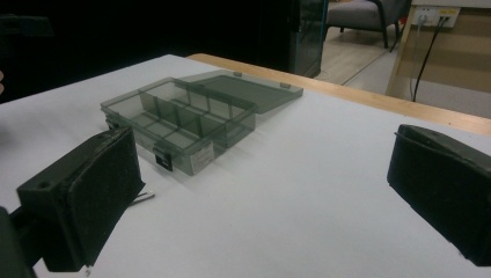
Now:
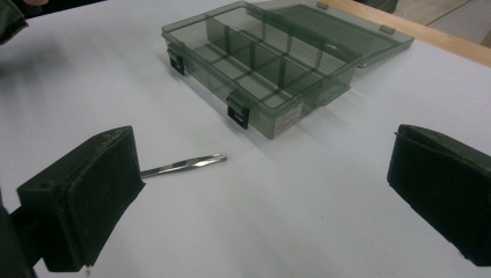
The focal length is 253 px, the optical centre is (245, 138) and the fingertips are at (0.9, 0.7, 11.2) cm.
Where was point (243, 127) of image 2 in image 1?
[169, 170]
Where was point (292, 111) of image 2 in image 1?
[204, 150]
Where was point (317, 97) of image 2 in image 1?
[226, 138]
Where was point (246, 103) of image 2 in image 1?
[167, 150]
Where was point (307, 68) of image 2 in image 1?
[223, 120]
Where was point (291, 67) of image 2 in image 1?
[205, 120]
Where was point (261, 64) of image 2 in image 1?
[186, 122]
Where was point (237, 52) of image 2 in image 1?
[168, 116]
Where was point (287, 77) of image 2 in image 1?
[205, 128]
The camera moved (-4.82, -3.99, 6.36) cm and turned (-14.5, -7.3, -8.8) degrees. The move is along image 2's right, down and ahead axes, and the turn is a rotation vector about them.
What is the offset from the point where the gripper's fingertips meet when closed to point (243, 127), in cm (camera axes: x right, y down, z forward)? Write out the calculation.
Same point in image 1: (169, 170)
Lens distortion: small
Without the rotation = (169, 170) rotated by (14.5, 7.3, 8.8) degrees = (204, 96)
Disparity in x = 204 − 243 = -39 px
Pixels from centre = 204 − 245 = -41 px
Depth = (focal length × move right − pixels from centre × move ahead) ÷ disparity = (253 × (-4.82) − (-41) × 6.36) ÷ (-39) = (-1219.46 − (-260.76)) ÷ (-39) = -958.7 ÷ (-39) = 24.6 cm
Right of the camera = (x − centre x) × depth ÷ focal length = (243 − 245) × 24.6 ÷ 253 = -0.2 cm
Down from the camera = (y − centre y) × depth ÷ focal length = (127 − 138) × 24.6 ÷ 253 = -1.1 cm
From the fingertips = (right, down, depth) − fingertips = (-0.2, -1.1, 24.6) − (0.9, 0.7, 11.2) = (-1.1, -1.8, 13.4) cm
Would the fingertips close on that exact spot? no
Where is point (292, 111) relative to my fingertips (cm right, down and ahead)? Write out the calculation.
Same point in image 1: (204, 150)
Lens distortion: small
Without the rotation = (204, 150) rotated by (14.5, 7.3, 8.8) degrees = (240, 82)
Disparity in x = 240 − 292 = -52 px
Pixels from centre = 240 − 245 = -5 px
Depth = (focal length × move right − pixels from centre × move ahead) ÷ disparity = (253 × (-4.82) − (-5) × 6.36) ÷ (-52) = (-1219.46 − (-31.8)) ÷ (-52) = -1187.66 ÷ (-52) = 22.8 cm
Right of the camera = (x − centre x) × depth ÷ focal length = (292 − 245) × 22.8 ÷ 253 = 4.2 cm
Down from the camera = (y − centre y) × depth ÷ focal length = (111 − 138) × 22.8 ÷ 253 = -2.4 cm
From the fingertips = (right, down, depth) − fingertips = (4.2, -2.4, 22.8) − (0.9, 0.7, 11.2) = (3.3, -3.1, 11.6) cm
Would the fingertips close on that exact spot? no
